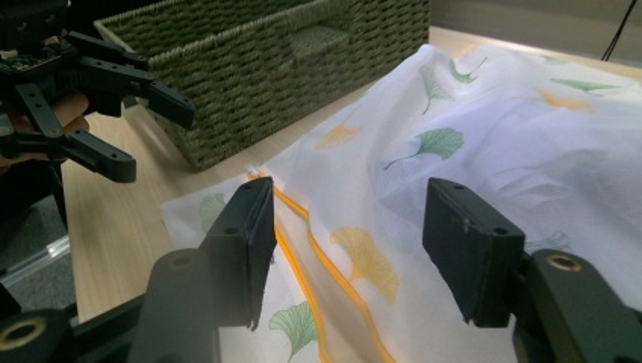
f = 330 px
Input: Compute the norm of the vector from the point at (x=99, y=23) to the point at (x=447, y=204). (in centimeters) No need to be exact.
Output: I get 53 centimeters.
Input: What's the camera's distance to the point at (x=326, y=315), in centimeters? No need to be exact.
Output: Estimated at 21 centimeters.
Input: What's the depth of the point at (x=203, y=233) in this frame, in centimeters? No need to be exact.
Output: 28 centimeters from the camera.
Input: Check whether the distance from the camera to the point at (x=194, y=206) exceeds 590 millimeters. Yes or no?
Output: No.
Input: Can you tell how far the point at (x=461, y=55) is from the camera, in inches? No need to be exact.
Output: Its depth is about 18 inches.
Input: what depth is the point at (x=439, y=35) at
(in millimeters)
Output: Depth: 531 millimeters.
